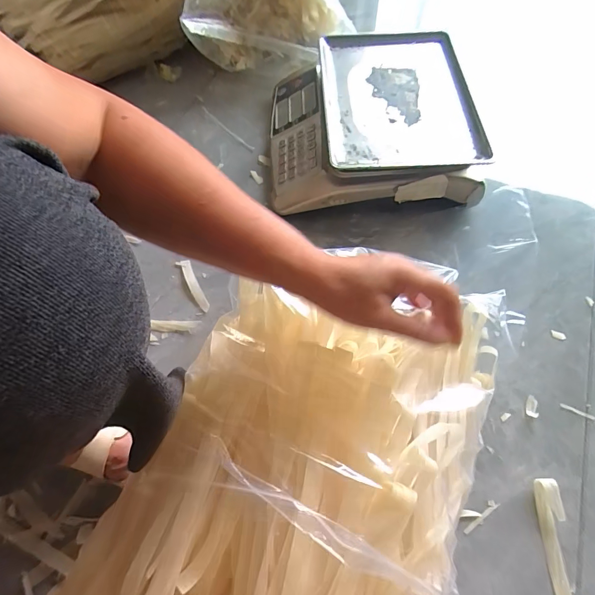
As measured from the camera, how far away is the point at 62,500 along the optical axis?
0.46 m

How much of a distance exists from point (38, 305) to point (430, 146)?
0.60 meters

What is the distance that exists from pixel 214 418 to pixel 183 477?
0.05m

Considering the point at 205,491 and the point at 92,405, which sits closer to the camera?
the point at 92,405

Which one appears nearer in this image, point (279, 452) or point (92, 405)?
point (92, 405)

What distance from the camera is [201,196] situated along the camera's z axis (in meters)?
0.29

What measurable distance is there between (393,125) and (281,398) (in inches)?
19.57

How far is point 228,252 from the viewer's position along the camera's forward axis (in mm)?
303

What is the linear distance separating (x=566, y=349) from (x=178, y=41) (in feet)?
3.00

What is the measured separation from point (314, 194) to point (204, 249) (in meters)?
0.34

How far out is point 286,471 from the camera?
29.1 centimetres

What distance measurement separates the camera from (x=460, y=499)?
38.4cm

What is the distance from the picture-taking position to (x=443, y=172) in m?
0.56

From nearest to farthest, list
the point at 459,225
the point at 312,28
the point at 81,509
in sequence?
the point at 81,509
the point at 459,225
the point at 312,28

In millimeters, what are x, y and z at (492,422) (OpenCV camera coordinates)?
(252, 161, 486)

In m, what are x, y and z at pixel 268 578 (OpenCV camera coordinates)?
(-0.021, 0.199, 0.267)

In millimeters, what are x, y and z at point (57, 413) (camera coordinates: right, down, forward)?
(-90, 44, 142)

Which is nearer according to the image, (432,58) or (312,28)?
(432,58)

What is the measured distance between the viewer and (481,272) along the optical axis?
56.6 cm

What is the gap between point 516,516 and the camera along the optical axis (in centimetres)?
44.2

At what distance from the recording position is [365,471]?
0.29 m

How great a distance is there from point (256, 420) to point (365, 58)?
0.67 metres

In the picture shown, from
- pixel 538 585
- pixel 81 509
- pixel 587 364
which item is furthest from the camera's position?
pixel 587 364
